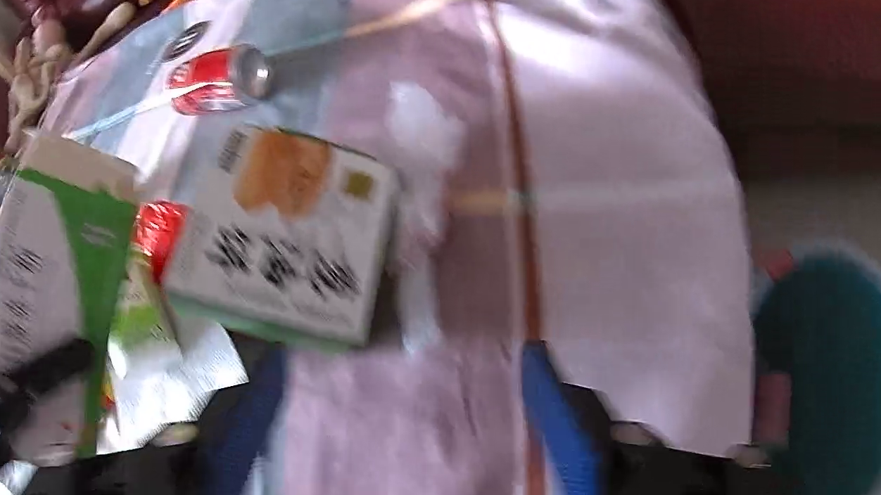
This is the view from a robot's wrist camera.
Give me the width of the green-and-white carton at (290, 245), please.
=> 98 mm
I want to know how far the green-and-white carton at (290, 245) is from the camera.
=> 196 mm
